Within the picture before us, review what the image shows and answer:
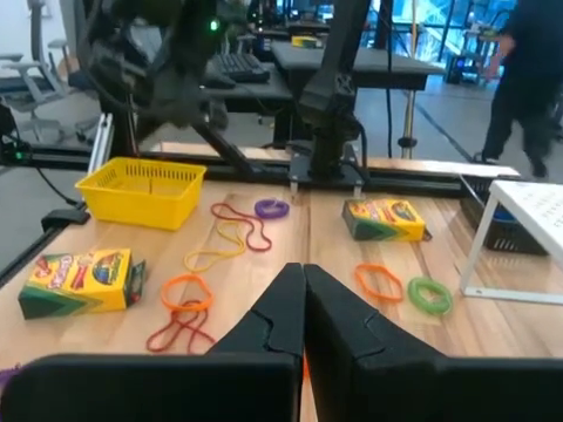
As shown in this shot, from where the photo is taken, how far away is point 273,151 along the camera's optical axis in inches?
31.48

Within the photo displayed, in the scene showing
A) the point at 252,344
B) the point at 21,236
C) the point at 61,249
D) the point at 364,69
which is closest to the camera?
the point at 252,344

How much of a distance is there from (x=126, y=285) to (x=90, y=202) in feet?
0.62

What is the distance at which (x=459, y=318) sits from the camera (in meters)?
0.40

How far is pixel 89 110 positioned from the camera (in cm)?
352.0

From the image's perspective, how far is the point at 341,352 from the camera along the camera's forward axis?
6.6cm

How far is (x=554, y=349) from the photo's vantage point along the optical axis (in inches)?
14.58

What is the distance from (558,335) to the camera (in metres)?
0.39

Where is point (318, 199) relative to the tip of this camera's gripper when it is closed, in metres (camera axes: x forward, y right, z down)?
(0.517, 0.052, -0.037)

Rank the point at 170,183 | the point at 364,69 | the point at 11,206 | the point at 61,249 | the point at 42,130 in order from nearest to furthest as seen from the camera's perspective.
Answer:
the point at 61,249, the point at 170,183, the point at 364,69, the point at 11,206, the point at 42,130

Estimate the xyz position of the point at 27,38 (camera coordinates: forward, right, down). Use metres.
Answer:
(3.064, -2.097, -1.429)

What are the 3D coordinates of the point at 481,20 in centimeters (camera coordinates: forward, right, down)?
(436.3, 227.2, -216.7)

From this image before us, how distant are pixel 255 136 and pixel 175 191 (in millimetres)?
2029

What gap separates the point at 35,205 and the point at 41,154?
5.879 ft

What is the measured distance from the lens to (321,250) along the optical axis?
49.9 cm

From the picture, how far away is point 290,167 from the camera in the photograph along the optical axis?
2.245 ft

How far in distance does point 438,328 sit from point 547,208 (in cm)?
15.2

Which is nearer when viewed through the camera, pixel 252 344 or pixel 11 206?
pixel 252 344

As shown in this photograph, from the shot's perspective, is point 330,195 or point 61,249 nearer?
point 61,249

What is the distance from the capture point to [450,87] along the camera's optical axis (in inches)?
213.89

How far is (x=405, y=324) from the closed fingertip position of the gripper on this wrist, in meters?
0.32

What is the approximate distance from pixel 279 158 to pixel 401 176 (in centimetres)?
23.5

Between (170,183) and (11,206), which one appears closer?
(170,183)

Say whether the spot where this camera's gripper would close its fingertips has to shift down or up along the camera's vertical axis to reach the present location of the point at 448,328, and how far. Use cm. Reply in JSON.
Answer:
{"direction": "down", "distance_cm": 10.1}

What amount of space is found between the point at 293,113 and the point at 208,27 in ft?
2.18

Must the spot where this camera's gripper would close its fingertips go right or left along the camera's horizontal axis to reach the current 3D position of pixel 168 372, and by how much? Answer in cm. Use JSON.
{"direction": "left", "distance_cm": 1.8}

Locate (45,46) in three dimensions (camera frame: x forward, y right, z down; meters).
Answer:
(3.105, -1.974, -1.377)
